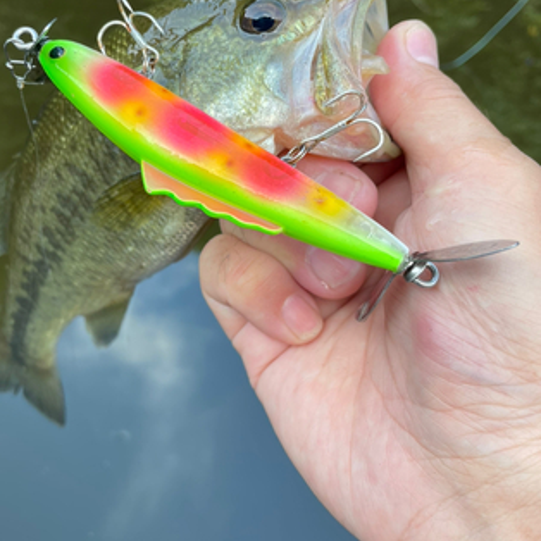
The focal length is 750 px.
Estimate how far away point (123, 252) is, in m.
0.287
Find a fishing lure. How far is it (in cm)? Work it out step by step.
Position in the image: (230, 169)
Edge pixels: (33, 52), (436, 279)
Apparent span = √((436 - 33)² + (279 - 52)²) = 463 px
Physical span ≈ 12.1 cm
Distance = focal length × physical span / apparent span = 750 × 12.1 / 463 = 19.6 cm
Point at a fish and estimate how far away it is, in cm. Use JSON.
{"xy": [102, 188], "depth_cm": 26.5}
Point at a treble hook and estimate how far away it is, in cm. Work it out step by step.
Position in the image: (338, 130)
Edge pixels: (283, 159), (367, 105)
Apparent span = √((367 - 283)² + (159 - 105)²) = 100 px
Physical span ≈ 2.8 cm
Distance = focal length × physical span / apparent span = 750 × 2.8 / 100 = 21.0 cm
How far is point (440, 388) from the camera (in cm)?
20.7
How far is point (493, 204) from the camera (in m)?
0.206
